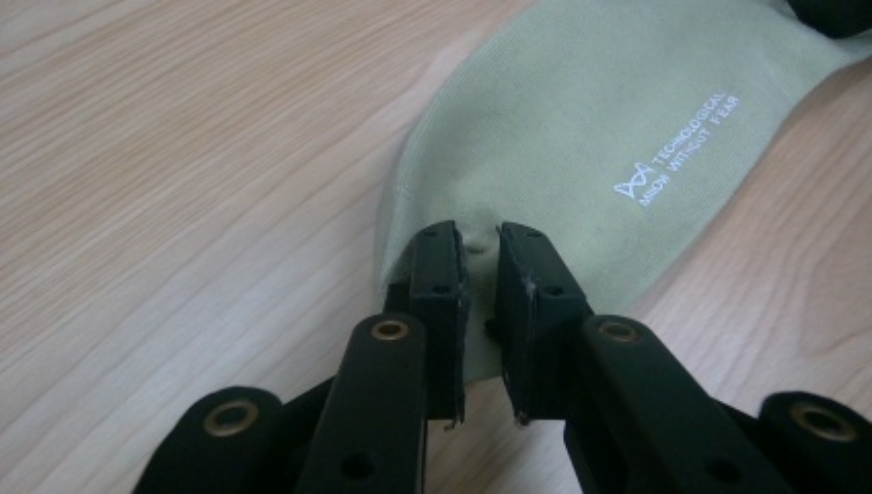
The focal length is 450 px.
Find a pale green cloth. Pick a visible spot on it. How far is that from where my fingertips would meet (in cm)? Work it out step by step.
Where the fingertips would meet: pixel (474, 277), depth ≈ 11.4 cm
Pale green cloth: pixel (597, 128), depth ≈ 11.6 cm
Ahead = object depth − fingertip depth = 11.6 − 11.4 = 0.2 cm
Right of the fingertips ≈ 3.2 cm
Down from the fingertips ≈ -3.8 cm
Distance = √(ahead² + right² + down²) = √(0.2² + 3.2² + (-3.8)²) = 5.0 cm
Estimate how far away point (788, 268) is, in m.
0.12
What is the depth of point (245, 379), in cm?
10.7
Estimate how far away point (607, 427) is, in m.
0.06
